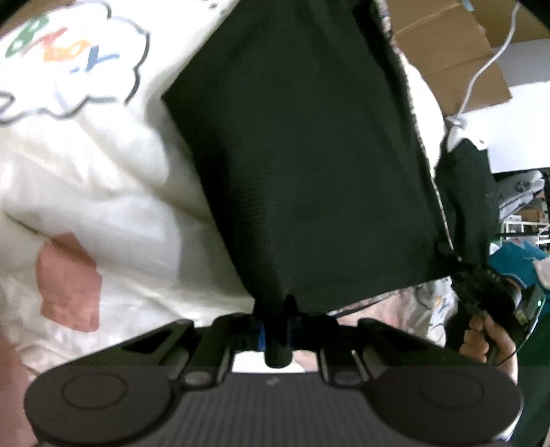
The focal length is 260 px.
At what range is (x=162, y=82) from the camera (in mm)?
136

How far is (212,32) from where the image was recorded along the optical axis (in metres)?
0.154

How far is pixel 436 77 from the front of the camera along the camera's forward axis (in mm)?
411

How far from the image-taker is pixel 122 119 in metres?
0.123

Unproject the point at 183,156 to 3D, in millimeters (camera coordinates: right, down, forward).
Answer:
(-56, -49, 143)

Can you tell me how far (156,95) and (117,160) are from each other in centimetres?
5.3

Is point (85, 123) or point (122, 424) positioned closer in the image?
point (122, 424)

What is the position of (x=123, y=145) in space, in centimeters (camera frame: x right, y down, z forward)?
(-9.0, -5.4, 12.4)

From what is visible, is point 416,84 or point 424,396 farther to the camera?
point 416,84

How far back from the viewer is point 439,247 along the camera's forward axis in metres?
0.311

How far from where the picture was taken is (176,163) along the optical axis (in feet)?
0.462

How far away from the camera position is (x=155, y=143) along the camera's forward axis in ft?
0.437

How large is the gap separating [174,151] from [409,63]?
594mm

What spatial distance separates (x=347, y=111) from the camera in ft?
0.710

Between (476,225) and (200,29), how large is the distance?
1.731 ft

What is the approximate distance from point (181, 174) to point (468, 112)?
65.3cm

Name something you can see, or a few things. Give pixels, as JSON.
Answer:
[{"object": "white cable", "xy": [488, 65]}, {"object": "dark knit garment", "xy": [302, 154]}, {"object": "white bed cover", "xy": [113, 192]}]
